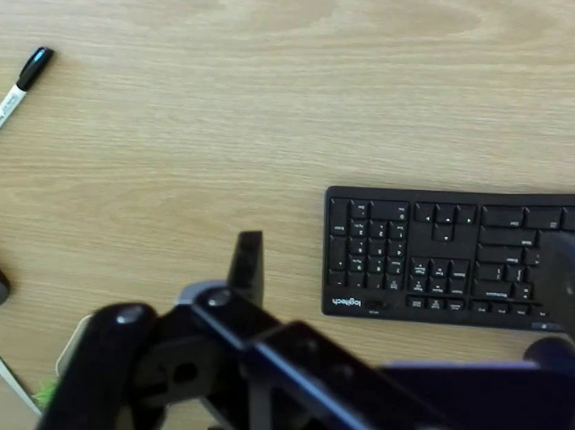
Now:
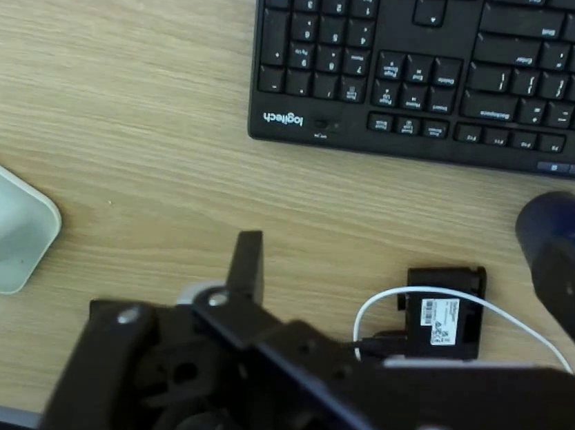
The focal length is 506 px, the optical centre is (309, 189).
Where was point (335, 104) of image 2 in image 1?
[383, 291]
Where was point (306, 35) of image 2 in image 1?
[359, 250]
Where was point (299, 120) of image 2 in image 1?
[358, 303]
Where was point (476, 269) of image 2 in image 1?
hidden
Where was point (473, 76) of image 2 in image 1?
[478, 270]
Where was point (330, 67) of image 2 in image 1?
[377, 269]
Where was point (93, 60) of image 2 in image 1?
[209, 265]
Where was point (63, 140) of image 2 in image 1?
hidden
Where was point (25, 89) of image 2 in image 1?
[161, 286]
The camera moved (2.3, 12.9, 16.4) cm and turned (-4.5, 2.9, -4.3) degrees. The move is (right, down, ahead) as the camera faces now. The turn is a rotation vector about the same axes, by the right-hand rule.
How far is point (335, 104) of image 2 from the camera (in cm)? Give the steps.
Same point in image 1: (383, 291)
Lens distortion: small
Without the rotation = (383, 291) rotated by (4.5, -2.9, 4.3) degrees = (350, 254)
Disparity in y = 254 - 104 = 150 px
Pixels from centre = 254 - 189 = 65 px
Depth = (focal length · move down - pixels from centre · move ahead) / disparity = (506 · 12.9 - 65 · 16.4) / 150 = (6527.4 - 1066) / 150 = 5461.4 / 150 = 36.4 cm
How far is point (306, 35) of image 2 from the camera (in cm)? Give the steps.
Same point in image 1: (359, 250)
Lens distortion: small
Without the rotation = (359, 250) rotated by (4.5, -2.9, 4.3) degrees = (330, 212)
Disparity in y = 212 - 35 = 177 px
Pixels from centre = 212 - 189 = 23 px
Depth = (focal length · move down - pixels from centre · move ahead) / disparity = (506 · 12.9 - 23 · 16.4) / 177 = (6527.4 - 377.2) / 177 = 6150.2 / 177 = 34.7 cm
